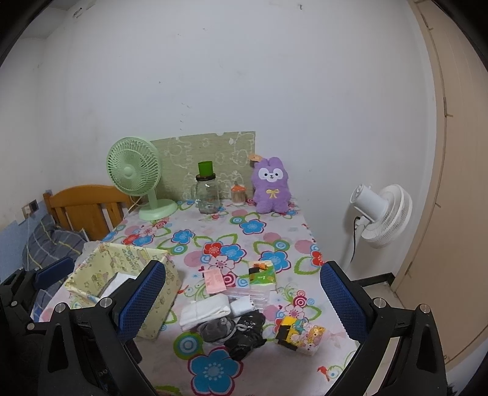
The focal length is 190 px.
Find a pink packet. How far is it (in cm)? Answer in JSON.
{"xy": [213, 282], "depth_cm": 36.0}
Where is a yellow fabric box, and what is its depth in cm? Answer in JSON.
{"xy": [122, 274], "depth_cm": 37.4}
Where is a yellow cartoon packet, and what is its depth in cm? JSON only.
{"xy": [300, 334], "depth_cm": 23.6}
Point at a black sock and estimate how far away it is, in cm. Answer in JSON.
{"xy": [245, 334], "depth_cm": 23.6}
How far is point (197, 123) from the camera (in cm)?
67.8
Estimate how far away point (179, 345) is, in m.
0.240
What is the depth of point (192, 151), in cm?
72.8
